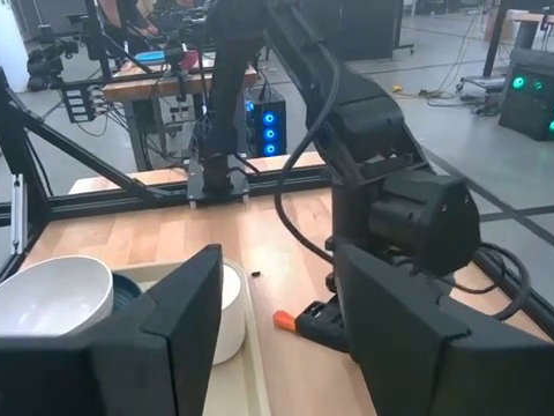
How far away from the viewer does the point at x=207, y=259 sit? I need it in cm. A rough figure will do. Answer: ~10 cm
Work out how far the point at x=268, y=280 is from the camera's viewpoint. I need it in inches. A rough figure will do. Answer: ~22 in
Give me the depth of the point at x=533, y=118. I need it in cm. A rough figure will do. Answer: ~338 cm
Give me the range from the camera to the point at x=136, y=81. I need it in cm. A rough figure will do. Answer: ~194 cm
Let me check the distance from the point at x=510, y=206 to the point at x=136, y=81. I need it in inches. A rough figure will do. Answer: ~93 in
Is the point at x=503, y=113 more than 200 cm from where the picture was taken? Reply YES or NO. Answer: YES
